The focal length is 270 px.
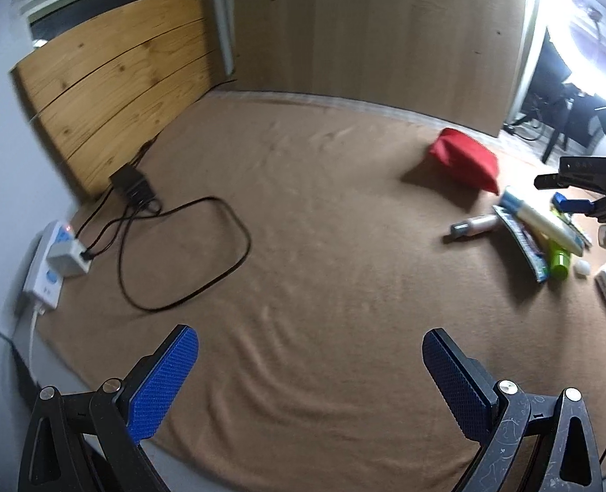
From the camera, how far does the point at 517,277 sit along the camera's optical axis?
0.775 ft

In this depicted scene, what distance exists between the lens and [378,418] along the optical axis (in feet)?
0.582

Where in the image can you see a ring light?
(605, 48)

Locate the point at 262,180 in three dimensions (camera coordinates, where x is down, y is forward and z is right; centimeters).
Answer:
(-8.3, 33.5, -5.1)

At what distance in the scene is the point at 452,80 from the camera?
0.368m

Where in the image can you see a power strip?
(46,264)

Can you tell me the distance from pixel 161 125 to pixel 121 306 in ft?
1.207

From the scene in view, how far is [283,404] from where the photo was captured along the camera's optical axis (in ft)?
0.621

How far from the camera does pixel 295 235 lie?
0.284 m

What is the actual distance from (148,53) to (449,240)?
1.854 feet

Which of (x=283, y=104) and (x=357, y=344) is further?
(x=283, y=104)

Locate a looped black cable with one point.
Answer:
(186,255)

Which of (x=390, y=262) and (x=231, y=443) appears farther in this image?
(x=390, y=262)

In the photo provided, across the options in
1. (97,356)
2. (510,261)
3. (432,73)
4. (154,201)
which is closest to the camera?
(97,356)

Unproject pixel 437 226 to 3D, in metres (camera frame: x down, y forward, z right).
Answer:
(-0.022, 0.282, 0.153)

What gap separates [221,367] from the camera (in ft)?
0.683

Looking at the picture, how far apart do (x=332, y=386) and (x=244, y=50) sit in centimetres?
60.0

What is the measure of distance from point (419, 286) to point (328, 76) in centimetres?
42.5

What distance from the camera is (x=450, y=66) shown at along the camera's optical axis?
35.1cm

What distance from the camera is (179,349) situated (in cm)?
9.2
